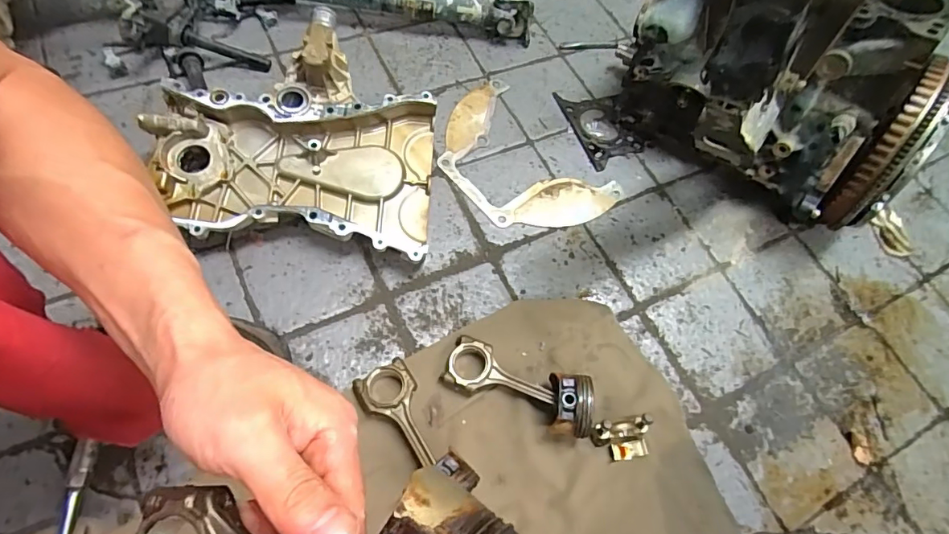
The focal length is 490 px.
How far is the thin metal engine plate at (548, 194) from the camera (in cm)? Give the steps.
Opposite edges: (458, 101), (593, 220)
Real size: about 27.7 cm
Apparent size = sqrt((593 - 458)^2 + (220 - 101)^2) = 180 px
Distance = focal length * real size / apparent size = 490 * 27.7 / 180 = 75.4 cm
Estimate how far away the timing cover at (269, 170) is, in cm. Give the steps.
Opposite edges: (149, 161), (430, 178)
Real size: about 38.3 cm
Apparent size = sqrt((430 - 149)^2 + (178 - 161)^2) = 282 px
Distance = focal length * real size / apparent size = 490 * 38.3 / 282 = 66.5 cm
